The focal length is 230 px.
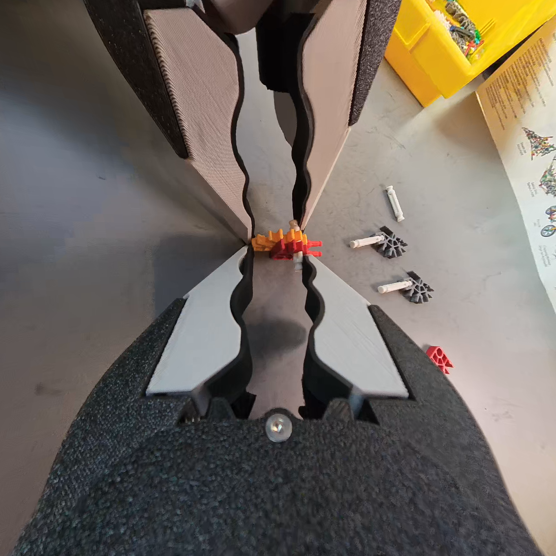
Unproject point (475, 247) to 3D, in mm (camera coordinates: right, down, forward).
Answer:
(215, -33, 254)

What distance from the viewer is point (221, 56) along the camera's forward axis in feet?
0.248

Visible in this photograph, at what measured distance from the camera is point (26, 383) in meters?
0.101

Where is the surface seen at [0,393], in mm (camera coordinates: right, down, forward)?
(-115, 48, 97)

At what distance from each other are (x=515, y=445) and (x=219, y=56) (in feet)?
1.152

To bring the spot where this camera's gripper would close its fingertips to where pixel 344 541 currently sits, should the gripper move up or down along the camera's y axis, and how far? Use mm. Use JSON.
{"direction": "down", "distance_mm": 57}

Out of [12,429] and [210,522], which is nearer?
[210,522]

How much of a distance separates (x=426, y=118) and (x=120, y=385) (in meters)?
0.368

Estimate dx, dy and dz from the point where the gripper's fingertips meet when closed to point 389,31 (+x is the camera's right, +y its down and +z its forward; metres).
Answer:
(0.041, -0.075, -0.068)

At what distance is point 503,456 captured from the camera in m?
0.203

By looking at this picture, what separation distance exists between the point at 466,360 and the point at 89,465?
26.8cm

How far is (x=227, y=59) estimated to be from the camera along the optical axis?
0.076 m

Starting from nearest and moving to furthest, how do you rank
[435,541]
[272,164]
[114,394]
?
[435,541] < [114,394] < [272,164]

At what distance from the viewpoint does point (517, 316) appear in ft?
0.841

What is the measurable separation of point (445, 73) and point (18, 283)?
36.9 cm

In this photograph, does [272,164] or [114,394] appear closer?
[114,394]

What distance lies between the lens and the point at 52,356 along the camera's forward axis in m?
0.106

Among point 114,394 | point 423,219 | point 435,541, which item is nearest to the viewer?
point 435,541

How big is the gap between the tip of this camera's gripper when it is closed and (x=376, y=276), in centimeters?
9.0

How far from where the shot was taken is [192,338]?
0.078 metres

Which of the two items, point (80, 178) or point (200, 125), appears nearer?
point (200, 125)

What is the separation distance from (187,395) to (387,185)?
0.235 metres

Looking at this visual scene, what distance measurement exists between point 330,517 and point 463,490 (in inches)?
1.01

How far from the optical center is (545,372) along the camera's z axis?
0.834 ft

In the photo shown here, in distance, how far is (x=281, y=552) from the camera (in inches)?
1.44

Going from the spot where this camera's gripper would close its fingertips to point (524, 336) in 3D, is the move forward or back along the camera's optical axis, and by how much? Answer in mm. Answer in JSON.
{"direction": "forward", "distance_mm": 101}

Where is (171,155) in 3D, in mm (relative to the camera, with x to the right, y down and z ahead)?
(-67, -77, 146)
